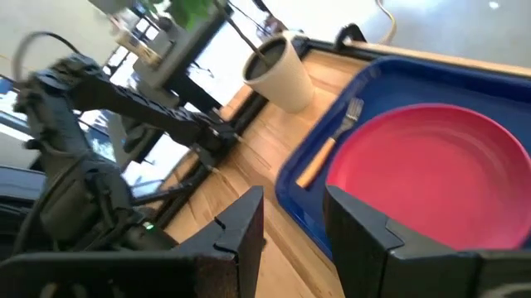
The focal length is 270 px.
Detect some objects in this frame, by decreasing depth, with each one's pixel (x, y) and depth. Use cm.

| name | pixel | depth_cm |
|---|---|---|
| white plant pot | [286, 84] | 56.2 |
| fork with wooden handle | [354, 108] | 52.7 |
| blue tray | [387, 84] | 51.5 |
| red plate | [453, 175] | 36.1 |

